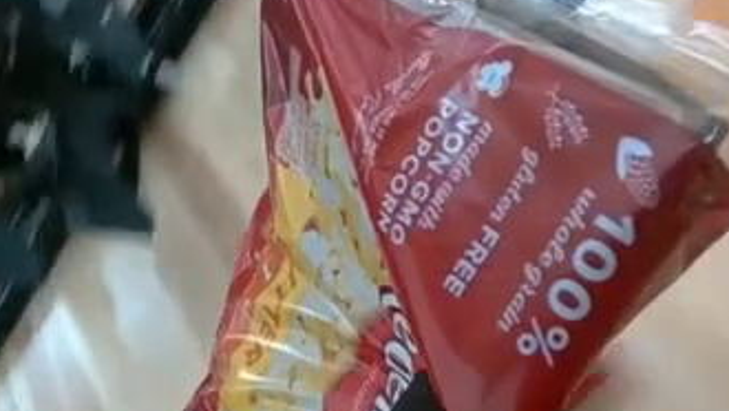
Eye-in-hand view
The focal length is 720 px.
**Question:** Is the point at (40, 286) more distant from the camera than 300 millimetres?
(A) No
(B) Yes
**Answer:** B

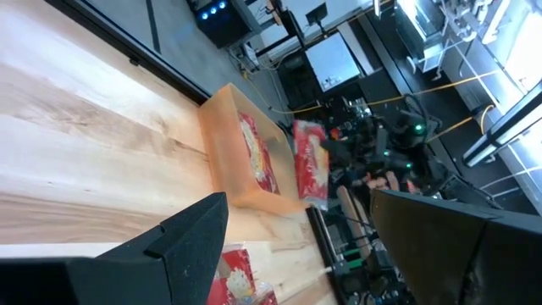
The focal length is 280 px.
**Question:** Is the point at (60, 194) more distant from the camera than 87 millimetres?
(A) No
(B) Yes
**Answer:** B

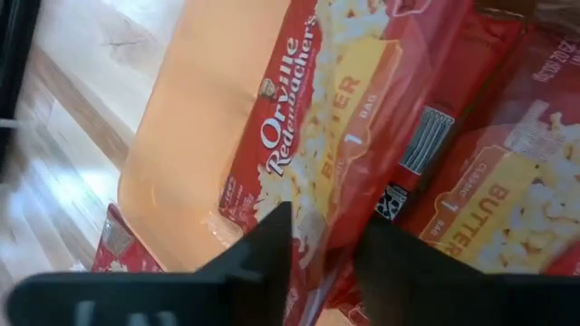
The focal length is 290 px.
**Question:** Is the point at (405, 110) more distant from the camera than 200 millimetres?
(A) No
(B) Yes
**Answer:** A

